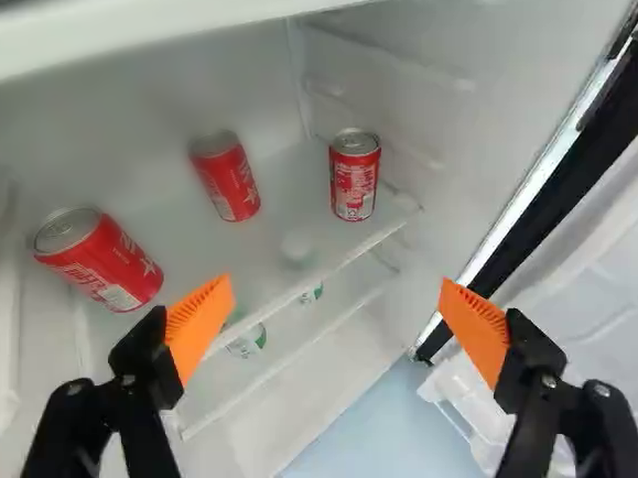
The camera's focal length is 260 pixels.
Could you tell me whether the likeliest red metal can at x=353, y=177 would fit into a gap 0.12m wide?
yes
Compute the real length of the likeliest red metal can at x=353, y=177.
~0.111m
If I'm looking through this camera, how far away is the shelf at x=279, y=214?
~0.357m
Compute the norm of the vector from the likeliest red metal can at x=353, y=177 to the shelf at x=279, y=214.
~0.129m
